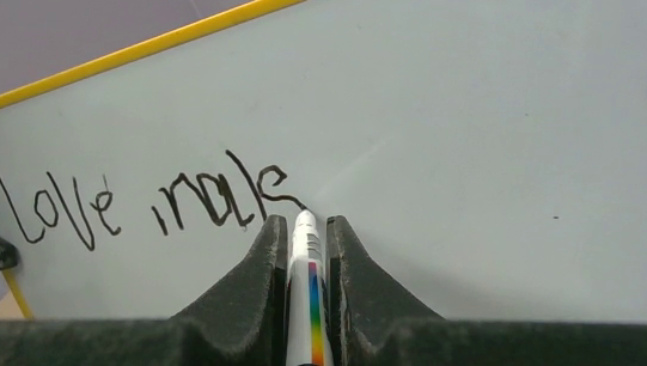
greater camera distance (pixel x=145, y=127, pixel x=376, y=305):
Pixel x=145, y=127.
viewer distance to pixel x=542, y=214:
185 mm.
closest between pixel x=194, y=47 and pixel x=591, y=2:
Pixel x=591, y=2.
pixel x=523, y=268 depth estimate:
194 mm.
